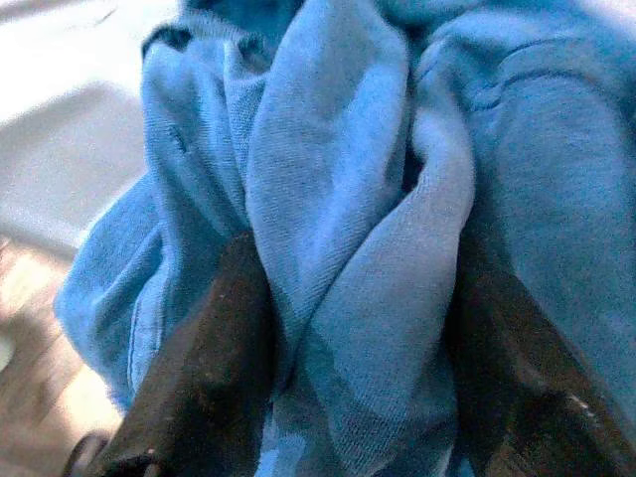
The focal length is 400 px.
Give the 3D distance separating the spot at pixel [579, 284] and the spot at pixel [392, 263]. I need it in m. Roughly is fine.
0.04 meters
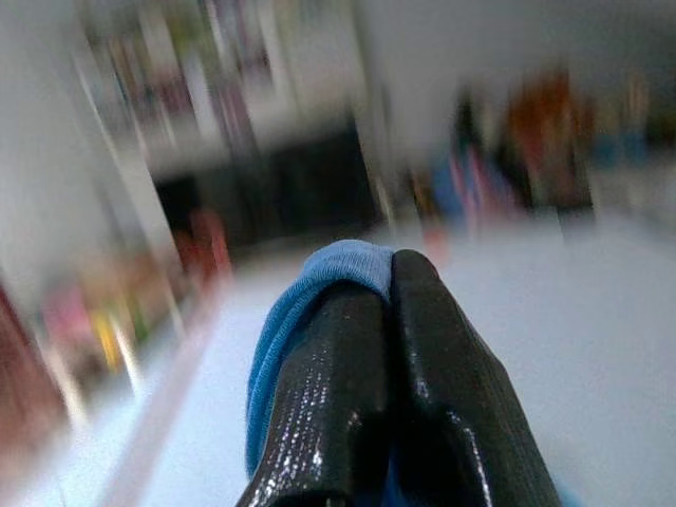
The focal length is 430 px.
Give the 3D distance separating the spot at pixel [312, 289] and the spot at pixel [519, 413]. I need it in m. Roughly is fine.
0.04 meters
